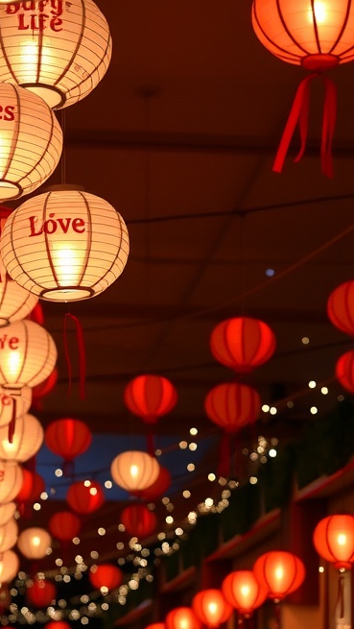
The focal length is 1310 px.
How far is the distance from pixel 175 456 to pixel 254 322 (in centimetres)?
890

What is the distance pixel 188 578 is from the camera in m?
14.0

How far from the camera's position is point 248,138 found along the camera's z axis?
7.02m

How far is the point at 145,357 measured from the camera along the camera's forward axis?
451 inches

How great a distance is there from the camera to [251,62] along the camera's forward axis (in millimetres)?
6188

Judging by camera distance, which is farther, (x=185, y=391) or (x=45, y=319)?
(x=185, y=391)

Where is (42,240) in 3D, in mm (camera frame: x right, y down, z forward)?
(-416, -229, 4056)

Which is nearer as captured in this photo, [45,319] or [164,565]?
[45,319]

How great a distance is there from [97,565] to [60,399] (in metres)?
5.36

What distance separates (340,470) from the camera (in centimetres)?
782

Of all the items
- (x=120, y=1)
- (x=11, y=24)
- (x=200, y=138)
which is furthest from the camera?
(x=200, y=138)

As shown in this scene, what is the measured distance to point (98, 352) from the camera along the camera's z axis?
11.3 meters

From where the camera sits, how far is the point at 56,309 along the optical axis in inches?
395

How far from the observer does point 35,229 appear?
4078mm

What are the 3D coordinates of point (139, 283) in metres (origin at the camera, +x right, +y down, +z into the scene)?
(-0.27, -0.22, 9.46)

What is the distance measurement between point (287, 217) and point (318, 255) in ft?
2.56

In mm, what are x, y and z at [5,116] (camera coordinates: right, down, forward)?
(-479, -552, 3642)

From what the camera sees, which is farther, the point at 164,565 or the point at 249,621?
the point at 164,565

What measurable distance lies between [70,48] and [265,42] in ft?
1.87

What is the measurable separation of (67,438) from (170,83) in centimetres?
371

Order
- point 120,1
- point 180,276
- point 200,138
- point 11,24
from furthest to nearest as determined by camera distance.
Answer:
1. point 180,276
2. point 200,138
3. point 120,1
4. point 11,24

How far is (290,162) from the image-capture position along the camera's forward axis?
7173 millimetres

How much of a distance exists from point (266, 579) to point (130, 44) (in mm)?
3989
